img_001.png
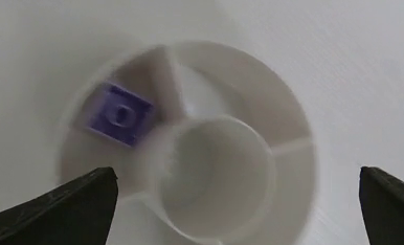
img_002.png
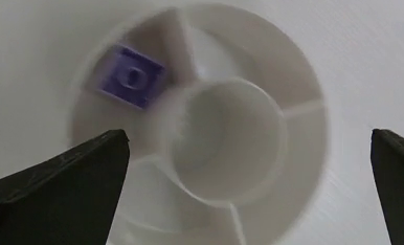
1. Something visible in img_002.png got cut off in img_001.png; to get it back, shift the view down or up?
Down.
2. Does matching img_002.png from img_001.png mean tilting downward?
Yes.
